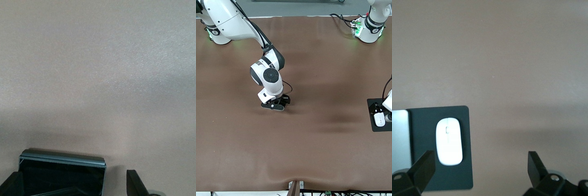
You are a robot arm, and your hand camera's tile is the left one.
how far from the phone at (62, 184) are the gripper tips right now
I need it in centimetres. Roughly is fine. About 2 cm.
